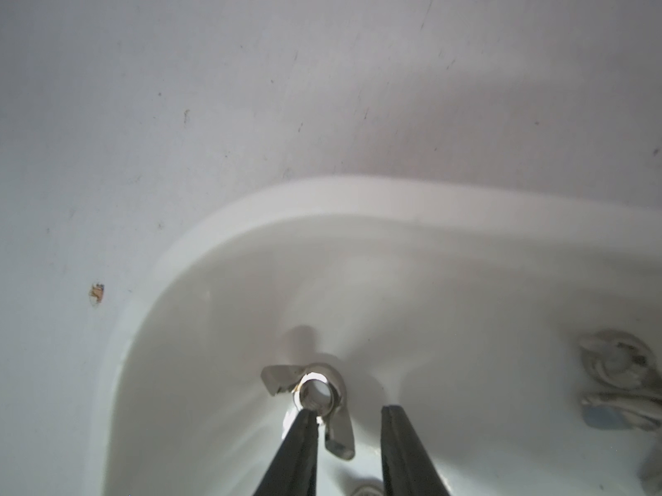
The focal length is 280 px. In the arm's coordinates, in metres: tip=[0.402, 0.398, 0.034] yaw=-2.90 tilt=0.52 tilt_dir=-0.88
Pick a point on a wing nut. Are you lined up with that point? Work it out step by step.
Wing nut: pixel (316, 393)
Where the gripper would land: (335, 405)
Offset right in the picture ~ -0.008 m
Offset up in the picture ~ 0.003 m
Picture right, in the arm's axes = (cos(yaw), sin(yaw)) = (cos(-2.90), sin(-2.90)) = (-0.971, -0.239)
Picture up, in the arm's axes = (-sin(yaw), cos(yaw)) = (0.239, -0.971)
Move = offset right * picture right + offset up * picture up = -0.008 * (-0.971, -0.239) + 0.003 * (0.239, -0.971) = (0.008, -0.001) m
Target = tip + move = (0.402, 0.398) + (0.008, -0.001) = (0.410, 0.397) m
Distance to move = sqrt(0.008**2 + (-0.001)**2) = 0.008 m
Lined up (within 0.02 m)? 0.008 < 0.02, so yes
